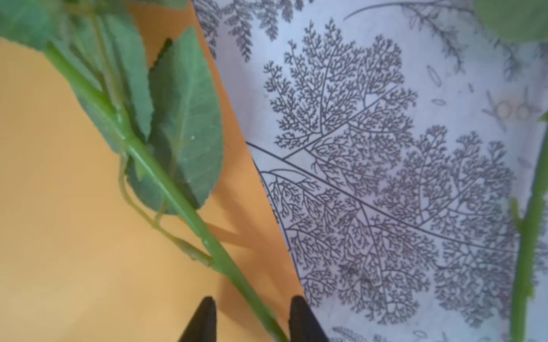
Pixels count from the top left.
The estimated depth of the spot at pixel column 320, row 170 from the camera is 10.5 cm.
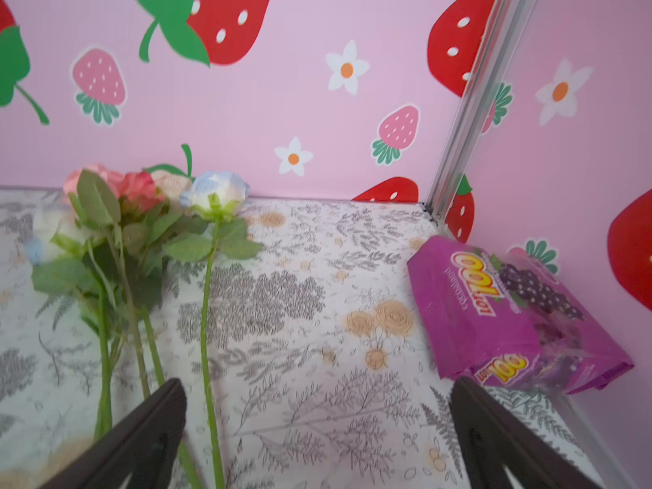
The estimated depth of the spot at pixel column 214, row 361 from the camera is 24.8 cm.
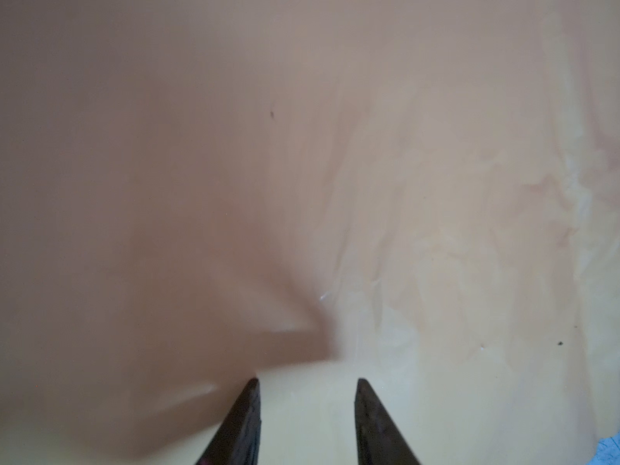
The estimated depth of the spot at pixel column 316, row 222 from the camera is 9.1 cm.
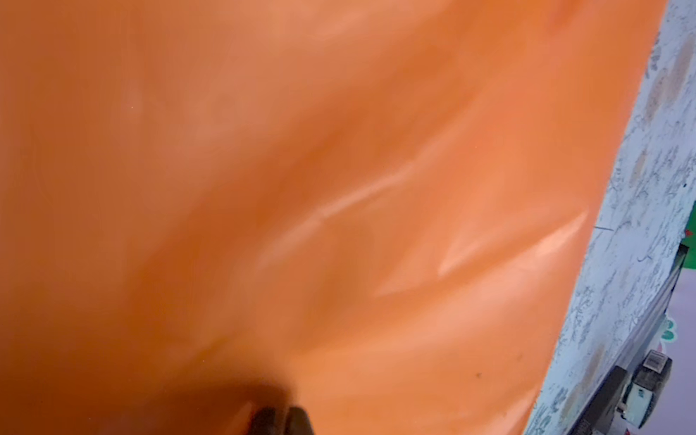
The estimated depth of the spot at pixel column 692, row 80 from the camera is 31.1 cm.
